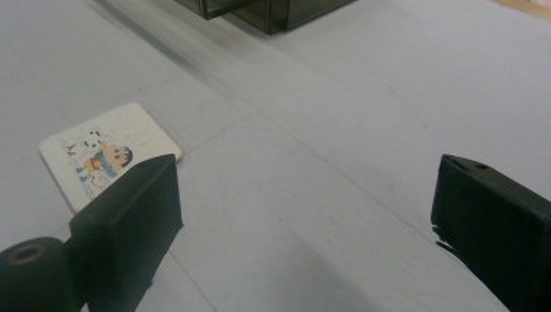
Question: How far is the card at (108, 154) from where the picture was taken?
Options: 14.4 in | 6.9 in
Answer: 6.9 in

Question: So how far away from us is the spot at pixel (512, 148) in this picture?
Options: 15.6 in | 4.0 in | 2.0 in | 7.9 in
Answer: 7.9 in

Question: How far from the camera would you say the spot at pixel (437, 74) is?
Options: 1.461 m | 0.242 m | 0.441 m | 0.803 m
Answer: 0.242 m

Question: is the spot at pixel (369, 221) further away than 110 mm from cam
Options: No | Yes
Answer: Yes

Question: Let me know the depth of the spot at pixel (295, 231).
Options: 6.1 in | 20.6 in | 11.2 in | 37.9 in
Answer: 6.1 in

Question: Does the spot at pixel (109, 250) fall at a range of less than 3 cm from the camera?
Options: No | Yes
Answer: No

